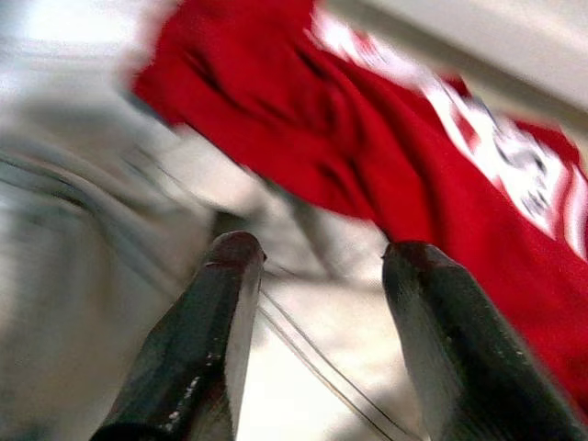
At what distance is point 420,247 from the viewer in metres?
0.091

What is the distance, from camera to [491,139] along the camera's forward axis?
0.768 feet

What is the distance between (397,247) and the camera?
3.79 inches

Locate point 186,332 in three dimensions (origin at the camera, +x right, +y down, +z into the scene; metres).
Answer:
(-0.017, 0.019, 0.061)

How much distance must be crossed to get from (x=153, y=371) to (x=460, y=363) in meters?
0.049

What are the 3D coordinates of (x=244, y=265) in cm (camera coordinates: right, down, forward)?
(-1.0, 1.0, 7.8)

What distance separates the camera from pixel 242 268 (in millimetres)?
76

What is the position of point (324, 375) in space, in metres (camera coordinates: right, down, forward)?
(0.013, 0.060, 0.139)

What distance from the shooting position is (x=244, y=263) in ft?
0.260

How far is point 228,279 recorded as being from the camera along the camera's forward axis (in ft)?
0.233

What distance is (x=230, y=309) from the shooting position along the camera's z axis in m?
0.065

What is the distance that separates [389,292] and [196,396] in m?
0.062

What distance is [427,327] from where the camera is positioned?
70mm

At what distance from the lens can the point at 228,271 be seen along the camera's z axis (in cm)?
7.4

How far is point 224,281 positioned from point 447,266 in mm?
45
